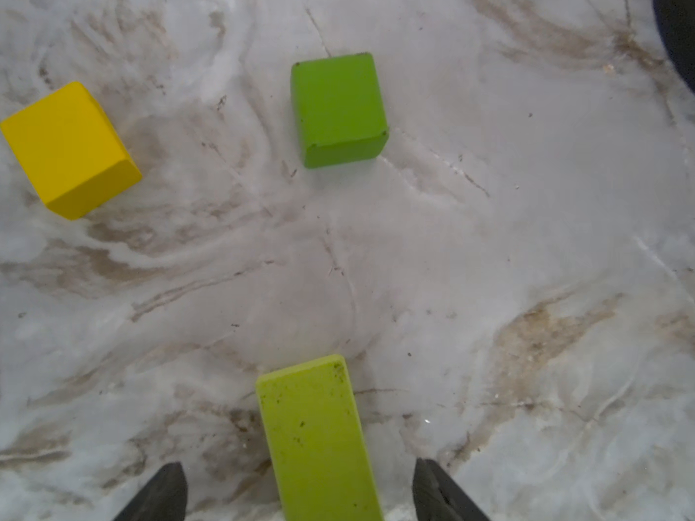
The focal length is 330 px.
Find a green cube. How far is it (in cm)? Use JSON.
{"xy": [336, 110], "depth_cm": 11.4}
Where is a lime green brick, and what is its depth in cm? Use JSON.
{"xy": [322, 464], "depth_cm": 10.5}
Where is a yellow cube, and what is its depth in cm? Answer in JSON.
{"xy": [69, 148], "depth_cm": 10.7}
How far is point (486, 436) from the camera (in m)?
0.12
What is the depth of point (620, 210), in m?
0.14
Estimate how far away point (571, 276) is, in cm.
13.1
